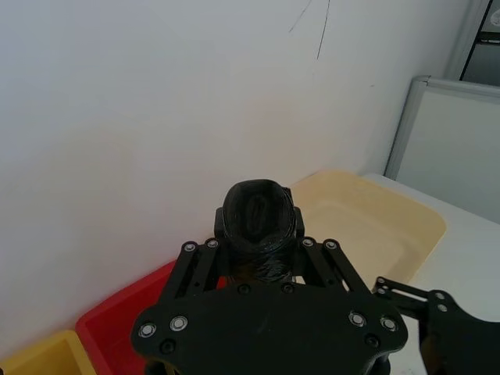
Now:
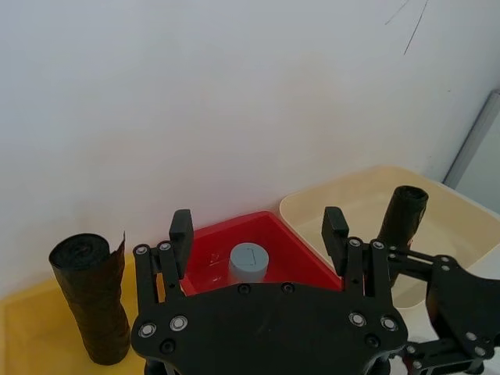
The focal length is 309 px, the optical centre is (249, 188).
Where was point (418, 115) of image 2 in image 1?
[346, 115]
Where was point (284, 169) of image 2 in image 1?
[212, 202]
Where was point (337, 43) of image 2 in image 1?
[241, 58]
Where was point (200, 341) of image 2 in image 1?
on the gripper
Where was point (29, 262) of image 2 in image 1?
out of view
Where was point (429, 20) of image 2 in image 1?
[336, 21]
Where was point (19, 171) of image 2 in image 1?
out of view
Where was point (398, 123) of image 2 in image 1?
[327, 127]
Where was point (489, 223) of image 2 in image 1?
[431, 217]
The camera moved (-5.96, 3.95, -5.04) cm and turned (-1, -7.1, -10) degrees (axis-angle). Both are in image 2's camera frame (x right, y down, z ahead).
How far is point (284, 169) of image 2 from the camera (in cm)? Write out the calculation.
Same point in image 1: (212, 202)
Lens distortion: small
With the camera's turn undone = (212, 202) rotated by (1, 7.1, 10) degrees = (249, 193)
Shift in x = 249 - 284 = -35 px
Pixels from centre = 249 - 249 = 0 px
Depth = (focal length * move right - pixels from centre * move ahead) / shift = (309 * (-5.96) - 0 * (-5.04)) / (-35) = (-1841.64 - 0) / (-35) = -1841.64 / (-35) = 52.6 cm
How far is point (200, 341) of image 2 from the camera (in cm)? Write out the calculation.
Same point in image 1: it moves with the camera, so can't triangulate
Depth by eye ≈ 9.6 cm
